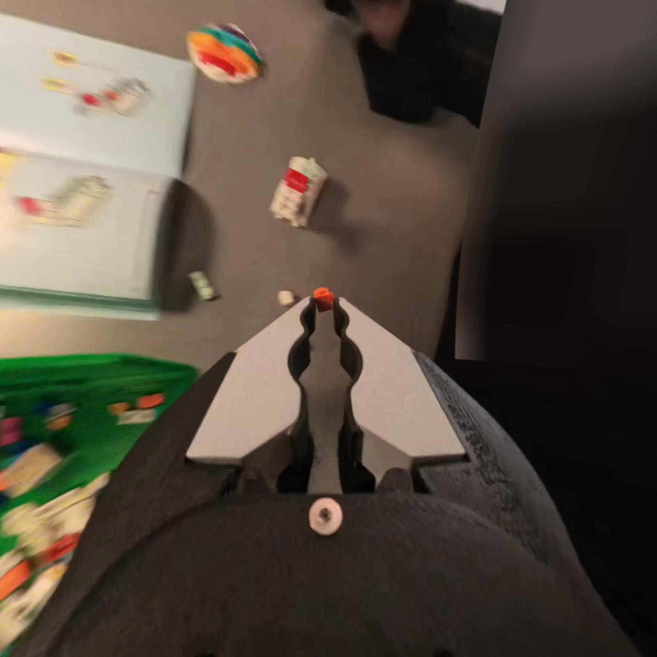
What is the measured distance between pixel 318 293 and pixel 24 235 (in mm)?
194

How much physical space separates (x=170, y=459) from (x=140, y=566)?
0.021 meters

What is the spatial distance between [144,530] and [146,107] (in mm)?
322

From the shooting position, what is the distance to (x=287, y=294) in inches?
9.16

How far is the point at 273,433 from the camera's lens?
0.225 ft

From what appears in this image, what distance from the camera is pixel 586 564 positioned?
0.568 ft

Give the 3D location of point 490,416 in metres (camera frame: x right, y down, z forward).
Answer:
(0.047, 0.025, 0.079)

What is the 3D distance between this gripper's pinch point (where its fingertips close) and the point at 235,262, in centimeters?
12.2

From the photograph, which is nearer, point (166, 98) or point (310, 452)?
point (310, 452)

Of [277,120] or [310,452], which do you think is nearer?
[310,452]

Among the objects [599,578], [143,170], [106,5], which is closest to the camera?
[599,578]

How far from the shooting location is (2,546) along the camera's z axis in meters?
0.166

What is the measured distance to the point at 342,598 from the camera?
0.135 feet

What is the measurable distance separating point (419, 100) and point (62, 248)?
360mm

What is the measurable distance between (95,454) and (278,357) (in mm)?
183

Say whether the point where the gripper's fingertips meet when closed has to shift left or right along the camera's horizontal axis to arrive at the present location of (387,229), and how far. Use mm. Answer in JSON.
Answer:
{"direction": "right", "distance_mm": 59}

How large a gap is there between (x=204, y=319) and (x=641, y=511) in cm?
29.5

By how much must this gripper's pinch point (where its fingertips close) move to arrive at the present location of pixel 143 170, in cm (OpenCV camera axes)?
(-15.3, -11.5, 7.6)

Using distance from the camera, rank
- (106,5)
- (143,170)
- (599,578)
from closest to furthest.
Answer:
(599,578)
(143,170)
(106,5)

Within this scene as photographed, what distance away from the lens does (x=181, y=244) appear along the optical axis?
0.746 feet

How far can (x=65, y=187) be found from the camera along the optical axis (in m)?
0.186

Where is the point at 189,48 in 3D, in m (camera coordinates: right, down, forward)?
(-0.133, -0.267, 0.263)

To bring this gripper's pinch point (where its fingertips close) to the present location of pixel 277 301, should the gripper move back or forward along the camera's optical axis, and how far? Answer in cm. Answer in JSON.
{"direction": "forward", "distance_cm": 8.5}

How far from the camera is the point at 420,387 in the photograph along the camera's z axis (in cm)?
8.2

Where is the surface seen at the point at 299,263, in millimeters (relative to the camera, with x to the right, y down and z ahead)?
(-26, -58, 248)

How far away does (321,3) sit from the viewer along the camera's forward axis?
313 millimetres

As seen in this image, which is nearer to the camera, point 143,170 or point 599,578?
point 599,578
